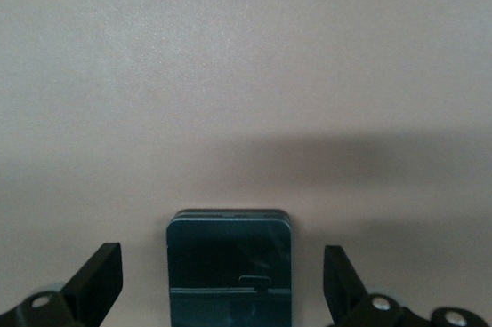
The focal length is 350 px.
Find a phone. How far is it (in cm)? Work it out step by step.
Location: (229, 256)
Opposite edges: (169, 275), (290, 275)
Apparent size = 290 - 169 = 121 px
True size ≈ 7.0 cm
Depth = focal length × true size / apparent size = 350 × 7.0 / 121 = 20.2 cm
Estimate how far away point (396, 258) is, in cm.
20.2
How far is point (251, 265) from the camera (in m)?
0.19
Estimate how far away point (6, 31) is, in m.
0.21
